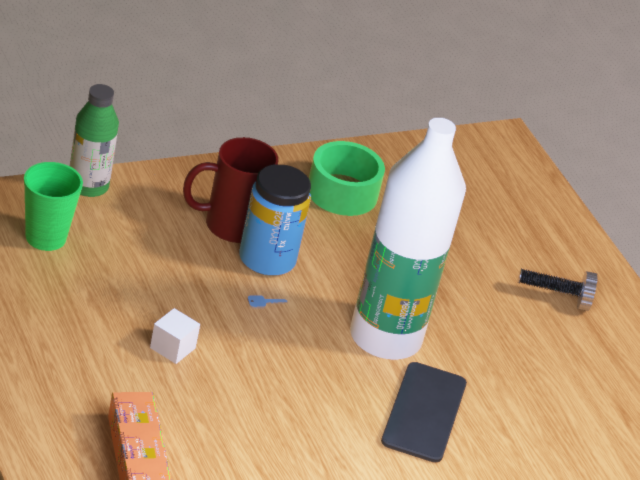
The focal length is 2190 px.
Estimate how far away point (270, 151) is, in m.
2.656
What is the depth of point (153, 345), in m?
2.496
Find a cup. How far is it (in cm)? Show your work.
Pixel: (50, 203)
Endpoints: (53, 162), (53, 250)
Size in the image = 250 - 162 = 88 px
Physical size ≈ 10.5 cm
Depth = focal length · physical size / size in the image = 2190 · 10.5 / 88 = 261.3 cm
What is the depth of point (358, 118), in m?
4.203
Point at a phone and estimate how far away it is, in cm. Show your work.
Pixel: (424, 412)
Endpoints: (394, 402), (454, 421)
Size in the image = √((454 - 394)² + (421 - 402)²) = 63 px
Physical size ≈ 7.2 cm
Depth = focal length · physical size / size in the image = 2190 · 7.2 / 63 = 250.3 cm
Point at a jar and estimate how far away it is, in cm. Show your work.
Pixel: (275, 220)
Endpoints: (264, 274), (287, 165)
Size in the image = √((287 - 264)² + (274 - 165)²) = 111 px
Physical size ≈ 13.6 cm
Depth = focal length · physical size / size in the image = 2190 · 13.6 / 111 = 268.3 cm
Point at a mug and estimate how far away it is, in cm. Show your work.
Pixel: (231, 185)
Endpoints: (206, 223), (246, 137)
Size in the image = √((246 - 206)² + (223 - 137)²) = 95 px
Physical size ≈ 11.8 cm
Depth = focal length · physical size / size in the image = 2190 · 11.8 / 95 = 272.0 cm
